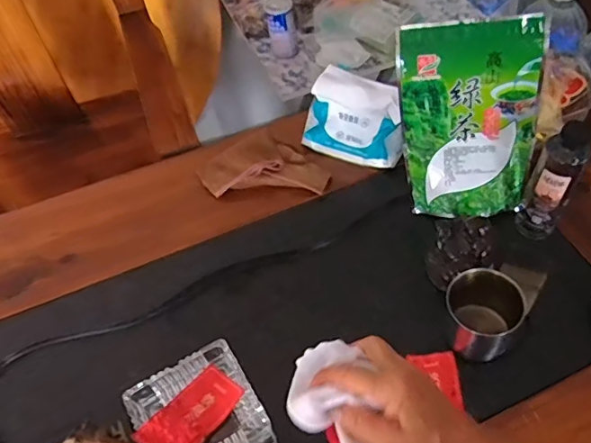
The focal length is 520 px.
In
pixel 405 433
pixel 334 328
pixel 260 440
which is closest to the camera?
pixel 405 433

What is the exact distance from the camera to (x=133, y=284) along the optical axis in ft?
2.450

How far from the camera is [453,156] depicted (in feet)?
2.267

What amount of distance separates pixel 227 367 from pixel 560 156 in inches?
17.93

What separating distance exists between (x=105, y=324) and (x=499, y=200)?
557 mm

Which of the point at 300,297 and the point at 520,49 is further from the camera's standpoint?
the point at 300,297

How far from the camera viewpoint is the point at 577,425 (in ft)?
1.695

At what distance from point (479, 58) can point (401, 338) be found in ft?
1.169

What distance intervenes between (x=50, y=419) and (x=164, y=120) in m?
0.608

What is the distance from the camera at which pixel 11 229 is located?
82.8 cm

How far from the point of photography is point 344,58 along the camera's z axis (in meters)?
1.200

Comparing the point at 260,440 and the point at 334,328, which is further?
the point at 334,328

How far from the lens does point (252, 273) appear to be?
72.5 cm

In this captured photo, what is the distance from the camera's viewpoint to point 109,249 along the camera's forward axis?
786mm

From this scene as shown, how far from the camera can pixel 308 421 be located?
37.1 cm

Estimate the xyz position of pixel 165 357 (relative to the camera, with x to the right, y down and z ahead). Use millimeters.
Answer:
(-167, 179, 683)

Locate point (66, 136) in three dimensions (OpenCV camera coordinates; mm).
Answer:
(-589, -215, 1435)

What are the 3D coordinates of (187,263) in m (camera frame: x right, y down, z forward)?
(-0.152, 0.062, 0.754)

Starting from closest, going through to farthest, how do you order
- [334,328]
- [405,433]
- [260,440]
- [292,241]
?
1. [405,433]
2. [260,440]
3. [334,328]
4. [292,241]

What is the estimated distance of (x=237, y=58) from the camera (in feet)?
5.958

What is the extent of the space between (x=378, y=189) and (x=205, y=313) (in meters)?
0.307

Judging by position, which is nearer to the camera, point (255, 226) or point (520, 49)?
point (520, 49)

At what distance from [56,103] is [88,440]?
1.056 m
